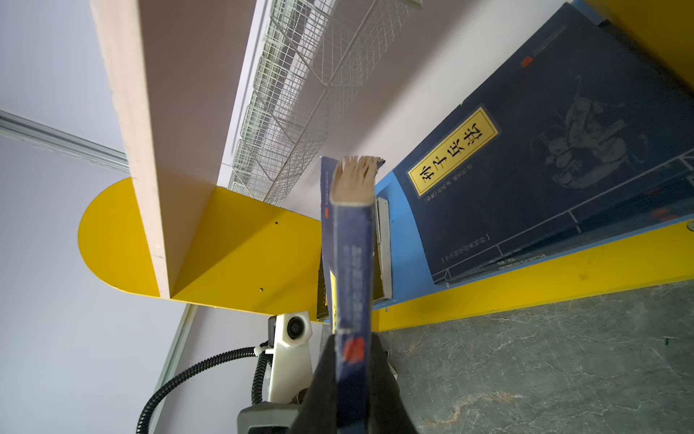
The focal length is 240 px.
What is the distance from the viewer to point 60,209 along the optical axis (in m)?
0.609

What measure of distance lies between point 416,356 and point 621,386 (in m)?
0.260

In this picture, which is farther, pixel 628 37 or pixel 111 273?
pixel 111 273

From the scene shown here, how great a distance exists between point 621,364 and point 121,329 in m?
0.893

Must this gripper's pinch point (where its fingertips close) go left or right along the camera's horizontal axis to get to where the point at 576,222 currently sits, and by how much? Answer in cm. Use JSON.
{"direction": "right", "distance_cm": 14.3}

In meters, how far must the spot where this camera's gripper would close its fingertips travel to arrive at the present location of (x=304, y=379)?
0.195

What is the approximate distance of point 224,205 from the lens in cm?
45.6

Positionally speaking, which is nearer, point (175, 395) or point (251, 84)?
point (251, 84)

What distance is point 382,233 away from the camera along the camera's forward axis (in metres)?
0.356

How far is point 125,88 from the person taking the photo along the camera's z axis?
0.292ft

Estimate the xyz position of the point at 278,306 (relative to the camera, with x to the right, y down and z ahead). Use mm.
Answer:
(-129, 162, 434)

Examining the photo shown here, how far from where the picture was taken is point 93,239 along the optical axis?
343mm

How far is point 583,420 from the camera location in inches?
9.41

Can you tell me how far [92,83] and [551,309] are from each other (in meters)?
0.883

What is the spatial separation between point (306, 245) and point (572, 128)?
0.447 metres

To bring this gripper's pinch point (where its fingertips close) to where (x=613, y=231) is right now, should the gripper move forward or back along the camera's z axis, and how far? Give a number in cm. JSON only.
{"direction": "forward", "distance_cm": 5.4}

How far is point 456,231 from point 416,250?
0.090m

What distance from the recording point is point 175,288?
36.5cm

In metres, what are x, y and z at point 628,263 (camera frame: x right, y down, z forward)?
(0.269, 0.049, 0.235)

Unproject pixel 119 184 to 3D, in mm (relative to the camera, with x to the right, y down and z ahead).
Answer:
(-369, -37, 388)

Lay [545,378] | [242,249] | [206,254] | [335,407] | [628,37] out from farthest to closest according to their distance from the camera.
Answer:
[242,249] → [206,254] → [545,378] → [628,37] → [335,407]

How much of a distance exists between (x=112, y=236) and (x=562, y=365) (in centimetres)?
59.6

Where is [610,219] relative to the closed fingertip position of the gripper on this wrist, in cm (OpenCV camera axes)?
(15.4, -4.5, 4.9)

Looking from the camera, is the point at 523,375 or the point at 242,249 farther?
the point at 242,249

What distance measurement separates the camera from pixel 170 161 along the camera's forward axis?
0.144 meters

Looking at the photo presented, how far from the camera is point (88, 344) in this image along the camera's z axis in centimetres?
55.2

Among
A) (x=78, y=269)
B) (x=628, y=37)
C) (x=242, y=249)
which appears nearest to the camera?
(x=628, y=37)
